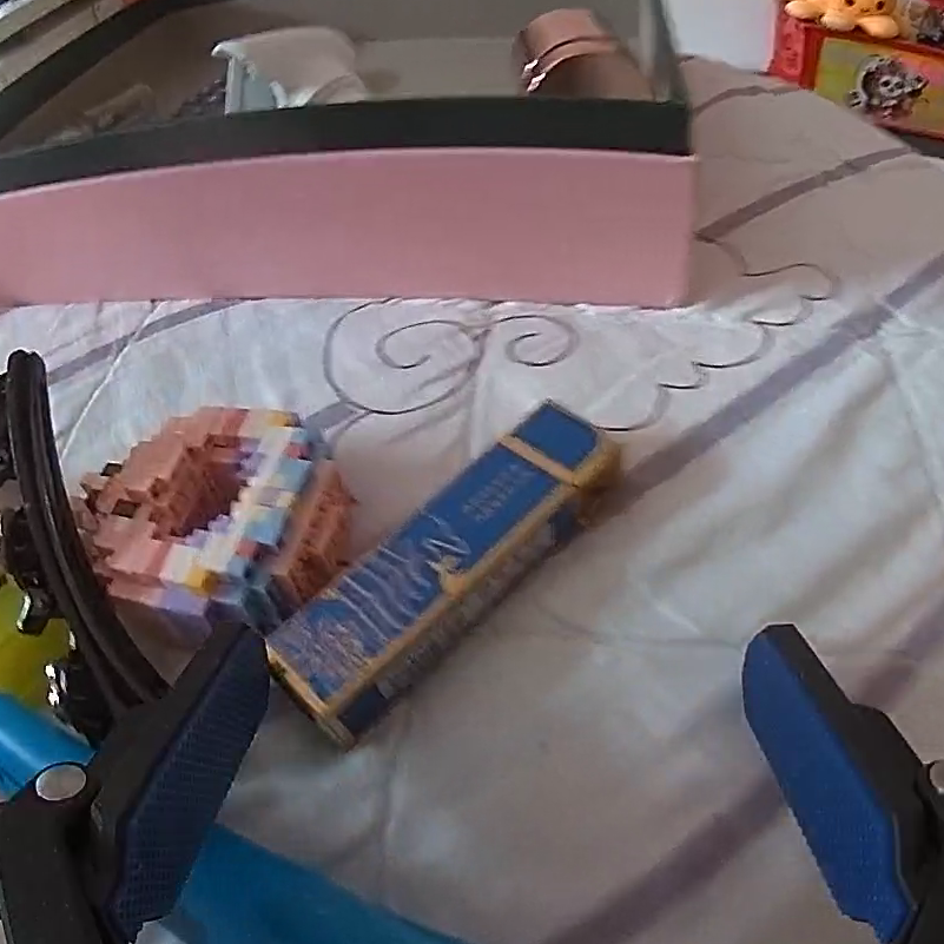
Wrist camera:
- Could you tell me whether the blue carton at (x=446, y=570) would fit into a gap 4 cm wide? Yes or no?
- yes
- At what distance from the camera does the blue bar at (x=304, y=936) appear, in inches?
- 3.1 in
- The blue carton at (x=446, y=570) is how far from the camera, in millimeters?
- 126 mm
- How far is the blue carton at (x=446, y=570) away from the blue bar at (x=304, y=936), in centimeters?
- 6.6 cm
